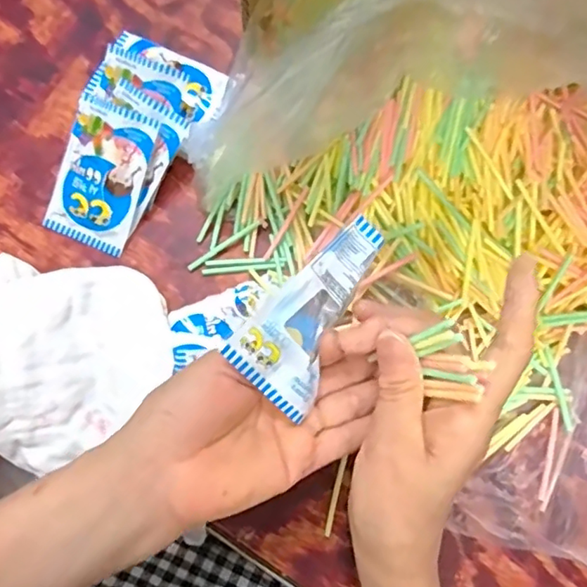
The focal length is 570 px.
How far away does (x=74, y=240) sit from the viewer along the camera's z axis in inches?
16.94

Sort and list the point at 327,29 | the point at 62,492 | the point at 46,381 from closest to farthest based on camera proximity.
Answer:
the point at 62,492 → the point at 327,29 → the point at 46,381

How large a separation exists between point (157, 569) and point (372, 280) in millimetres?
245

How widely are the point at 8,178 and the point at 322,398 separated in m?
0.310

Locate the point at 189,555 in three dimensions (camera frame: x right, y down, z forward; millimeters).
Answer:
(-72, 182, 394)

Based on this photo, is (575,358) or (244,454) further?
(575,358)

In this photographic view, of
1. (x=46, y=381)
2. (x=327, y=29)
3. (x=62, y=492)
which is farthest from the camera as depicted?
(x=46, y=381)

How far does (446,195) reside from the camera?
0.401 m

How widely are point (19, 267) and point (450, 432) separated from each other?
0.300 metres

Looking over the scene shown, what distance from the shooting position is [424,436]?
26.0cm

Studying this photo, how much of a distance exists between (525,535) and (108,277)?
0.327 metres

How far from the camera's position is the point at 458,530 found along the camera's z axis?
1.209ft

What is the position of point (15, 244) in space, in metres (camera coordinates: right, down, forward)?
(-0.210, -0.037, 0.428)

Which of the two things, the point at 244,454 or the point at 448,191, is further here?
the point at 448,191

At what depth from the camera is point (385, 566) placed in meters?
0.265

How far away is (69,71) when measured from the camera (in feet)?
1.521

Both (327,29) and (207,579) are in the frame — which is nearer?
(327,29)

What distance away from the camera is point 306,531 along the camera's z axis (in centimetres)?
37.9

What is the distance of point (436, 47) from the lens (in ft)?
1.134

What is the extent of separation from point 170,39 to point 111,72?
0.265 ft

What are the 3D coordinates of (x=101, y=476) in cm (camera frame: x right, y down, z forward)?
(-9.1, 8.7, 26.8)

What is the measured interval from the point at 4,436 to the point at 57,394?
0.042 meters

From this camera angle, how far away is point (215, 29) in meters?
0.475
